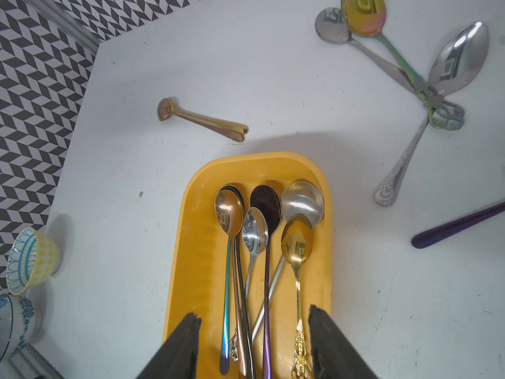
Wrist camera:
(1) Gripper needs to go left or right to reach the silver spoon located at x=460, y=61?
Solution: right
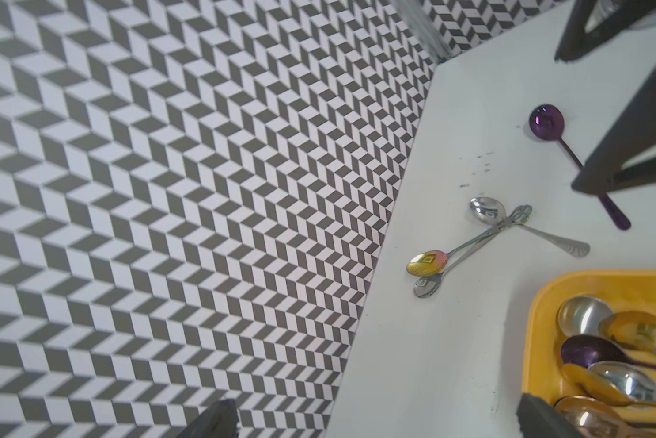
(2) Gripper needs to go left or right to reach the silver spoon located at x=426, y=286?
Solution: right
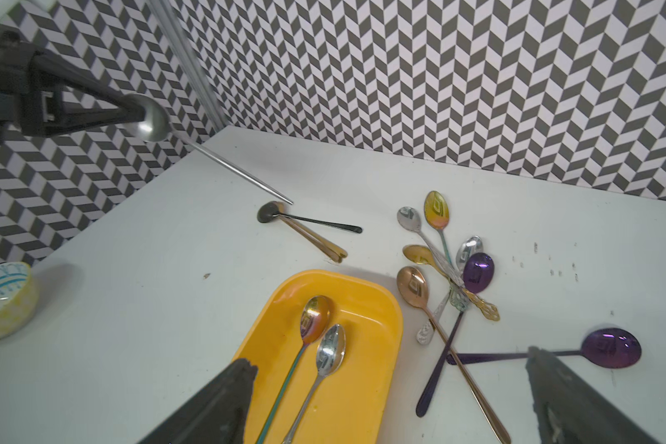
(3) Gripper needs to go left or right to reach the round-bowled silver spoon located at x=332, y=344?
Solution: left
